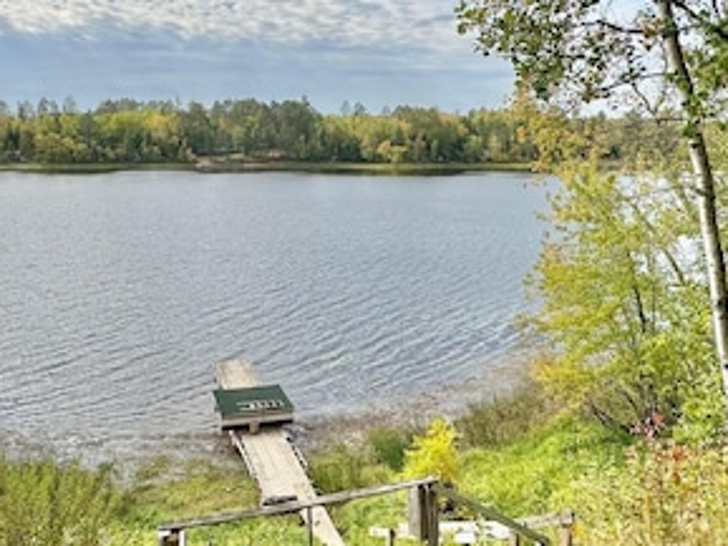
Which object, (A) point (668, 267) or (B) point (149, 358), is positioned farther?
(B) point (149, 358)

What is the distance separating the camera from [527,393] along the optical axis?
799 inches

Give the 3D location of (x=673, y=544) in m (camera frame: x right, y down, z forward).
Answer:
(2.99, 2.63, 7.44)

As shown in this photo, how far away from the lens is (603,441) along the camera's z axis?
15.8 m

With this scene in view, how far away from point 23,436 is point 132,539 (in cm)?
797

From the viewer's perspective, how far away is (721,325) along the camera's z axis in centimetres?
702

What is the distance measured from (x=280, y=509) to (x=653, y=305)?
1032cm

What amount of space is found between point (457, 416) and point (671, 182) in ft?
31.2

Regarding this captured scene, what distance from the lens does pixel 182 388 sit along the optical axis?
20.9 meters

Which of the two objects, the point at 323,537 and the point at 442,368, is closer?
the point at 323,537

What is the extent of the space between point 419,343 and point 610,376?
34.7 ft

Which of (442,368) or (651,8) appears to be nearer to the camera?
(651,8)

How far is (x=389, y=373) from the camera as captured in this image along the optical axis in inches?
889

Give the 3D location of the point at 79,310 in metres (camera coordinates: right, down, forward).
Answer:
(-11.52, 1.42, 26.16)

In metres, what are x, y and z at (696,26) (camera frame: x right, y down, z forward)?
(2.71, -2.08, 5.75)

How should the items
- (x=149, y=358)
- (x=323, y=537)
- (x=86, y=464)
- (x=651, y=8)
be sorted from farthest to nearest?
(x=149, y=358) → (x=86, y=464) → (x=323, y=537) → (x=651, y=8)

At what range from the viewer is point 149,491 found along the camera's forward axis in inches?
602

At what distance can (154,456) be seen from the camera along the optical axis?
17.2 m

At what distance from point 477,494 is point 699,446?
19.0ft

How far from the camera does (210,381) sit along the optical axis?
21.5 meters

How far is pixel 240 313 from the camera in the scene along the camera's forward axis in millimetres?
27385

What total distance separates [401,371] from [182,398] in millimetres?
7088

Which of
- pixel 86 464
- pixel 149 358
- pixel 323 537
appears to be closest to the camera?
pixel 323 537
